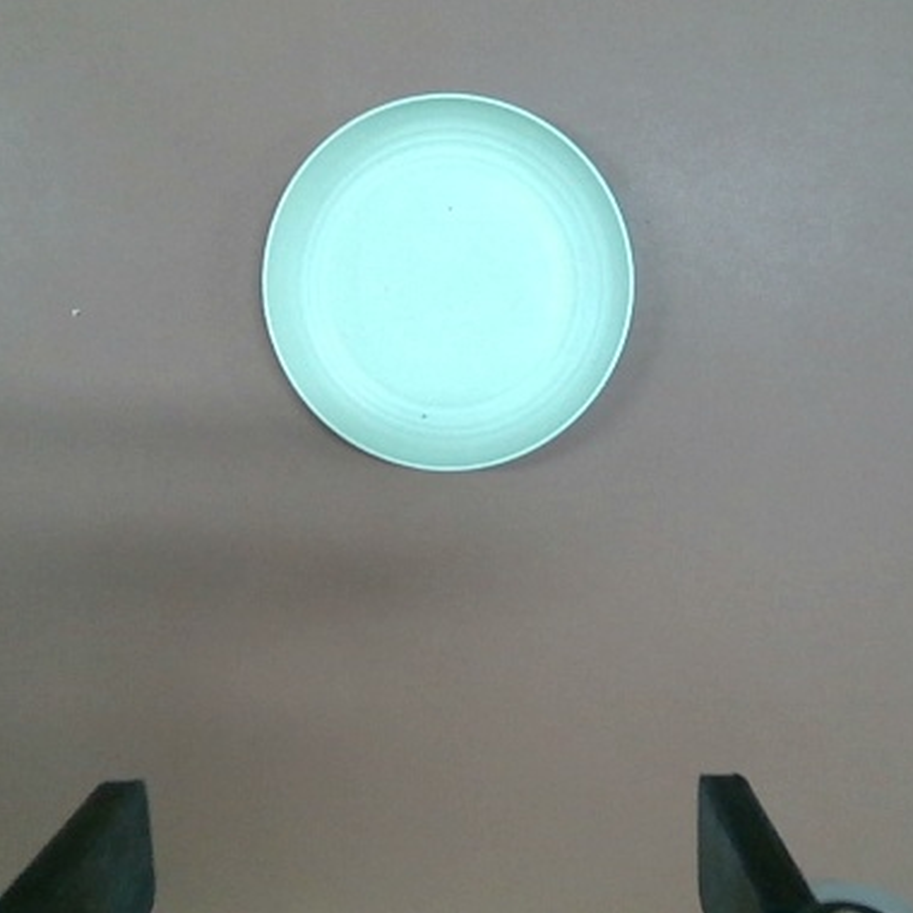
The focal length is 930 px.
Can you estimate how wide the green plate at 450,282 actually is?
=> 0.225 m.
